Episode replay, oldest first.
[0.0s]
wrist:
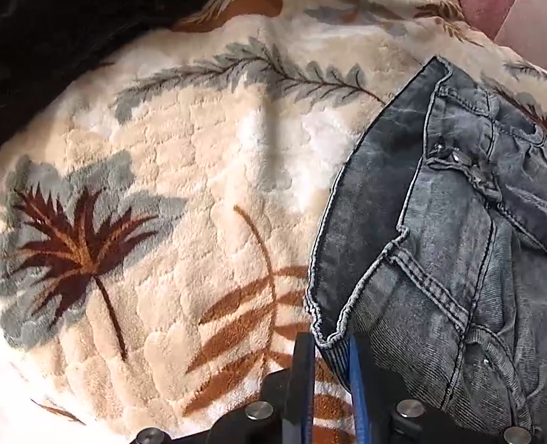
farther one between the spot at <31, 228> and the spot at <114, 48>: the spot at <114, 48>
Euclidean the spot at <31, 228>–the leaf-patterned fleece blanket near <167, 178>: 9.7 cm
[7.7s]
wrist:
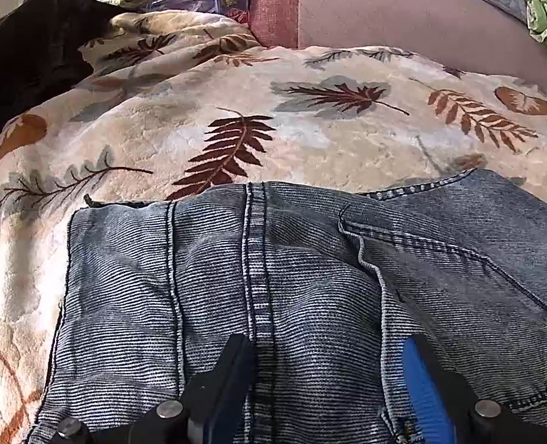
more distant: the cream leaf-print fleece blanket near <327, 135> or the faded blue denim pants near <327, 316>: the cream leaf-print fleece blanket
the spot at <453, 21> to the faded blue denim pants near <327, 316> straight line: 64.2 cm
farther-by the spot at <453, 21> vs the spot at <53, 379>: 39.3 cm
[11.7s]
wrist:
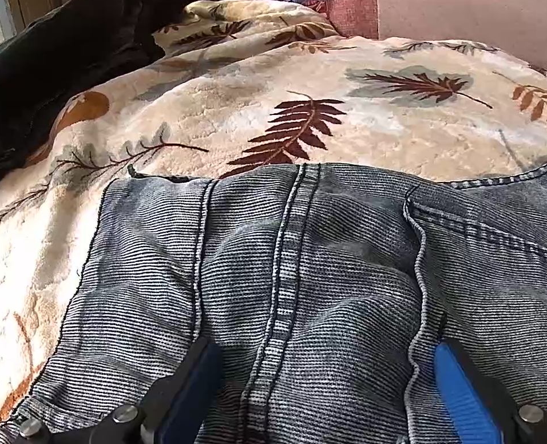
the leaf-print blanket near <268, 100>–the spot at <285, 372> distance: 27.4 cm
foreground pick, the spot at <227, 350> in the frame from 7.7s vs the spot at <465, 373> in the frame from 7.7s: the spot at <227, 350> in the frame from 7.7s
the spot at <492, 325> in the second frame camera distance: 14.5 cm
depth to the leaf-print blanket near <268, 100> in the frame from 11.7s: 31.9 cm
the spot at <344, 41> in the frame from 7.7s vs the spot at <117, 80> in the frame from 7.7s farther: the spot at <344, 41> in the frame from 7.7s
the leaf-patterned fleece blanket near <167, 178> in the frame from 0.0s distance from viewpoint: 21.1 cm
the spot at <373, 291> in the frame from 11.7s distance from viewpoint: 10.6 cm
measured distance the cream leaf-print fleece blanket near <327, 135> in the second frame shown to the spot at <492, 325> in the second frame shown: 21.8 cm
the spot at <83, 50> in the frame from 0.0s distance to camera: 24.7 cm
